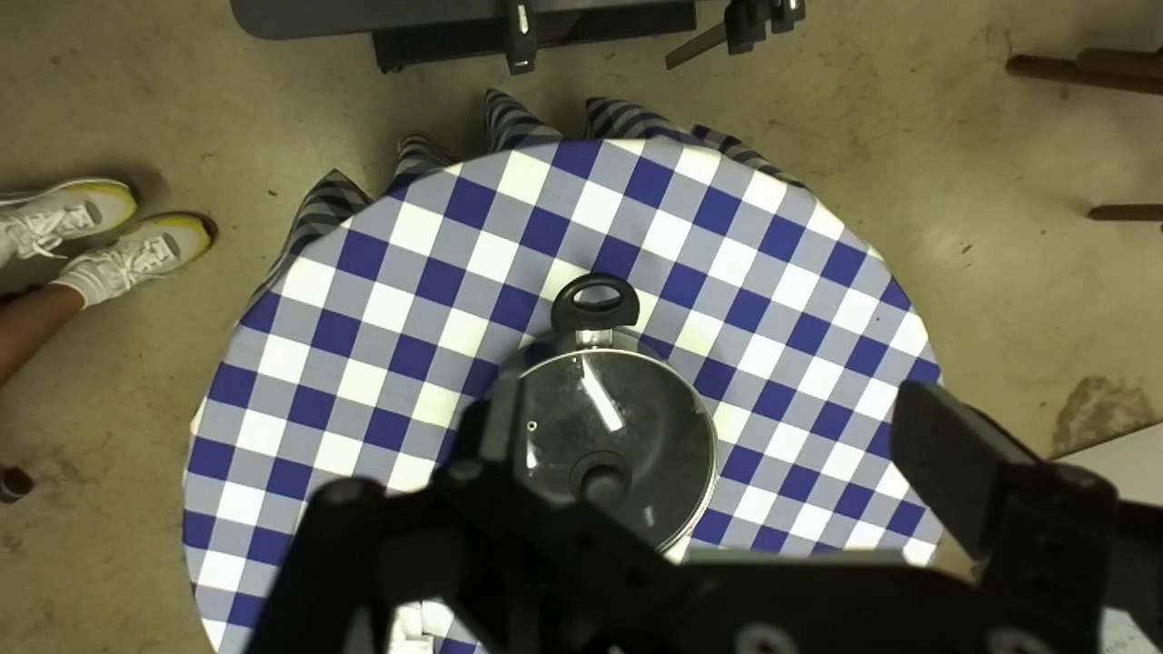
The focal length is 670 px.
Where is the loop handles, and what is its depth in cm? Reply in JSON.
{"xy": [594, 318], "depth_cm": 60.2}
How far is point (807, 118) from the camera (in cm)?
141.7
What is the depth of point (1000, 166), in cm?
151.6
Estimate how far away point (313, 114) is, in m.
1.299
